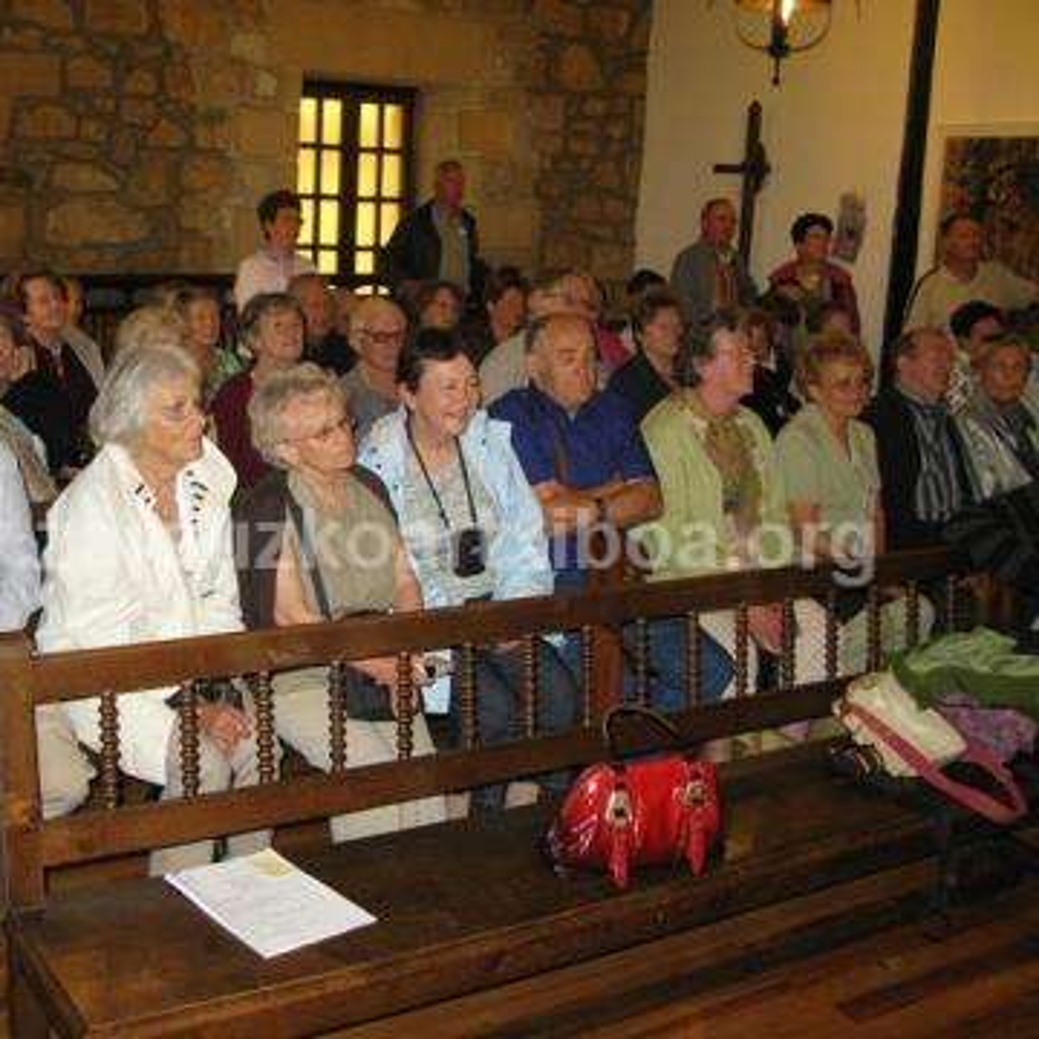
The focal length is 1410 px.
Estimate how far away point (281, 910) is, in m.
2.215
